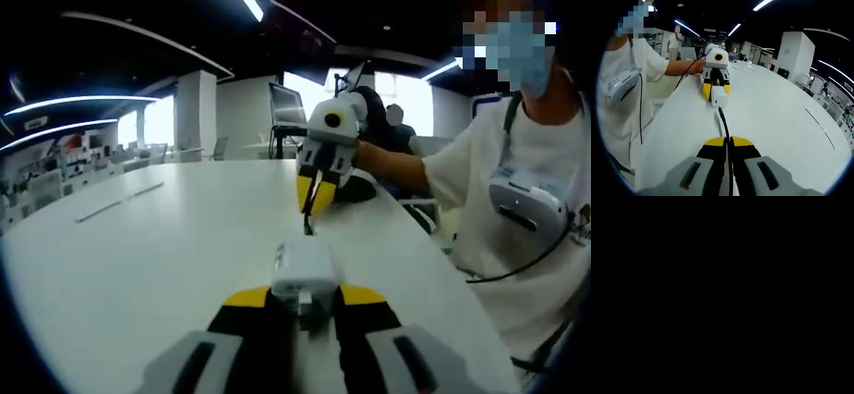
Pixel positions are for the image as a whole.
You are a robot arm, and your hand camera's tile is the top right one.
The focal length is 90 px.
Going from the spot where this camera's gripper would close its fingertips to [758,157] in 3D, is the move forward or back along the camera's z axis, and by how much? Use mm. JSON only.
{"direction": "back", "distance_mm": 65}

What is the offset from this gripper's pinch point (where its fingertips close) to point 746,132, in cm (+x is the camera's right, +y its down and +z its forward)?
(2.4, 0.7, 2.6)

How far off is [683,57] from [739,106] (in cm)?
132.9

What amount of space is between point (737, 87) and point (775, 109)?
0.542 ft

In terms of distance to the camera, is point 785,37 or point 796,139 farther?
point 785,37

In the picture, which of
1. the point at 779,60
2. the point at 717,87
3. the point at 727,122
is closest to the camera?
the point at 727,122

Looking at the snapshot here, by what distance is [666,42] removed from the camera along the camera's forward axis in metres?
3.113

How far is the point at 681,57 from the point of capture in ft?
3.466

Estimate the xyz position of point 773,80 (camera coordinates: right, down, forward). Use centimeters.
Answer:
(39.7, -17.1, 66.2)

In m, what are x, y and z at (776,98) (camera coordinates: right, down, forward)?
(0.207, -0.006, 0.331)

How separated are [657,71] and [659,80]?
0.169 ft

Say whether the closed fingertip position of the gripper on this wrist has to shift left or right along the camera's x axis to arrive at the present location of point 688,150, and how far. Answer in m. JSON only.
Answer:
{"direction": "left", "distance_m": 0.070}

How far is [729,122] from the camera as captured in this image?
171mm

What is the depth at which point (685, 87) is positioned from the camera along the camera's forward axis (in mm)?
257

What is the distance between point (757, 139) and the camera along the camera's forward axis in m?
0.142

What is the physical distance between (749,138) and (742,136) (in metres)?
0.013

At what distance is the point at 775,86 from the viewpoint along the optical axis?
0.498 meters

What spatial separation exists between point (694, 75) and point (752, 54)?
6.408 metres

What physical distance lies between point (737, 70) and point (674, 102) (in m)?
0.576

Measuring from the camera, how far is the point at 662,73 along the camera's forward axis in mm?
305

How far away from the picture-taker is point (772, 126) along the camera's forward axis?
18.0cm

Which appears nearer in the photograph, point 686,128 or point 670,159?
point 670,159

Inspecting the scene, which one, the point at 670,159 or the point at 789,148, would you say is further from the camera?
the point at 789,148

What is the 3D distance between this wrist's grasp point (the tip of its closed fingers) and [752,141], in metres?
0.040

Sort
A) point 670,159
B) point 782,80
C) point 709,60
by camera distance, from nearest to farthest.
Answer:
point 670,159 < point 709,60 < point 782,80

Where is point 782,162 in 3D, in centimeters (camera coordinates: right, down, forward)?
(9.6, 11.0, 9.9)

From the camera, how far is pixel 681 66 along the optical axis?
0.339 metres
